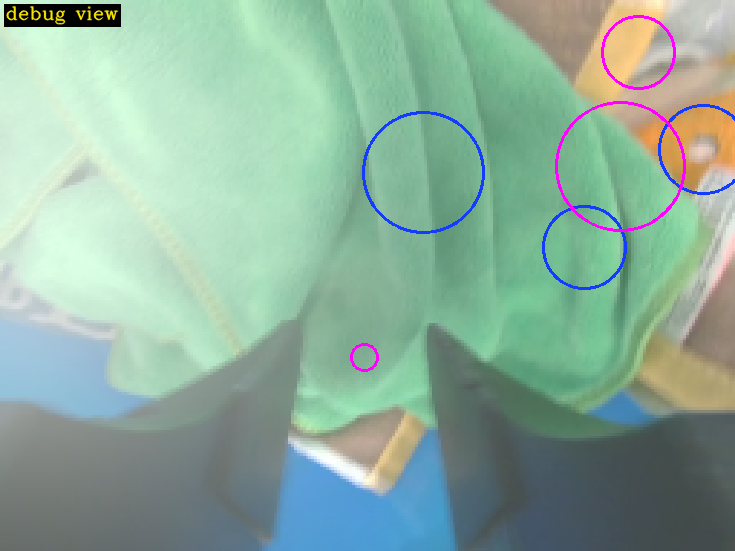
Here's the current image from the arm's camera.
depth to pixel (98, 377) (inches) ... 9
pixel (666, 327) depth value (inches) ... 5
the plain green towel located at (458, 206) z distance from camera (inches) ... 5
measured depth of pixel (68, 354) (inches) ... 9
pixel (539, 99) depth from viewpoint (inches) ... 5
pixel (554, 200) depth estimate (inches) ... 5
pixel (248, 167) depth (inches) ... 5
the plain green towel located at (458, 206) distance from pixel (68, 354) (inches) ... 9
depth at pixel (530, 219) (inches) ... 6
